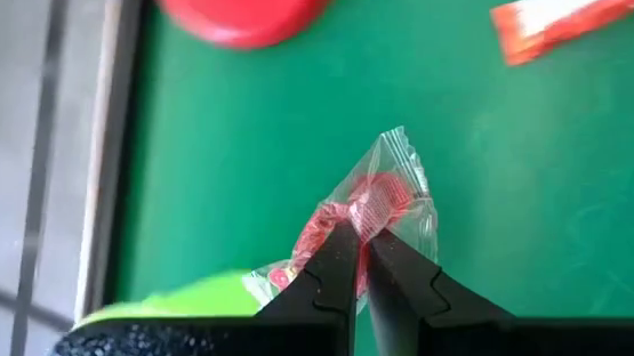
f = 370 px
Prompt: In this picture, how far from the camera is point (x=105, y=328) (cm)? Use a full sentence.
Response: Along the camera's viewing axis, point (x=105, y=328) is 3.6 centimeters out.

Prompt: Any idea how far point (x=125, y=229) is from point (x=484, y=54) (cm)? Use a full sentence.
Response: The direct distance between point (x=125, y=229) and point (x=484, y=54) works out to 32.3 centimeters.

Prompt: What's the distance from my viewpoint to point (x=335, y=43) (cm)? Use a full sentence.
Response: Point (x=335, y=43) lies at roughly 26.8 centimeters from the camera.

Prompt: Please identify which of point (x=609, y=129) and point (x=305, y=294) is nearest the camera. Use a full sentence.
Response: When point (x=609, y=129) and point (x=305, y=294) are compared by distance to the camera, the closer is point (x=305, y=294).

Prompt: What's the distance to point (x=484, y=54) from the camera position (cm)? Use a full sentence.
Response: The range from the camera to point (x=484, y=54) is 24.2 centimeters.

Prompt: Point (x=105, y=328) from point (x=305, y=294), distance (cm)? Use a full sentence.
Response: The actual distance between point (x=105, y=328) and point (x=305, y=294) is close to 3.5 centimeters.

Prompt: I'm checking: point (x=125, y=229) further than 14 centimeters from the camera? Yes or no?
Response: yes

